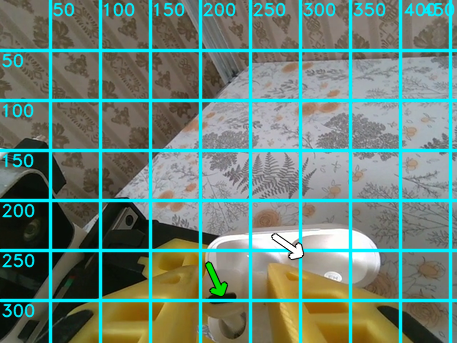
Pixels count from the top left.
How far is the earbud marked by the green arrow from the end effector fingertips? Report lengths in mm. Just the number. 12
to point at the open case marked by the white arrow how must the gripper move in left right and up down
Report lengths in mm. 23 to the right, then 5 up
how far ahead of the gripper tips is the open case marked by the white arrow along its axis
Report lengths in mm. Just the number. 5
